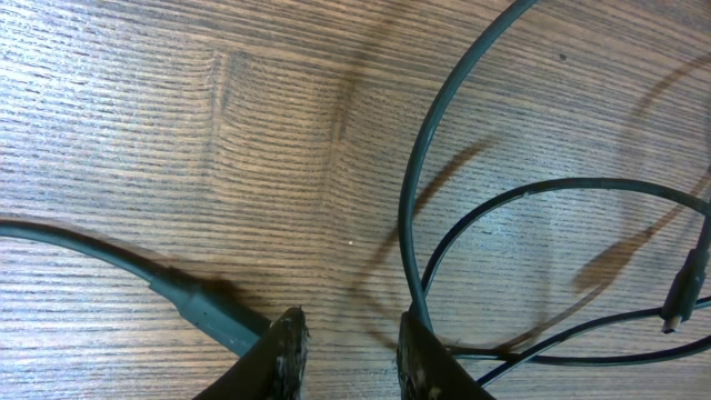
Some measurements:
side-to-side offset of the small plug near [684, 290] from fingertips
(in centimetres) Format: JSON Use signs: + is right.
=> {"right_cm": 14.3}
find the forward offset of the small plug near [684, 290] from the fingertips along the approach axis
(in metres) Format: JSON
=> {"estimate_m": 0.051}
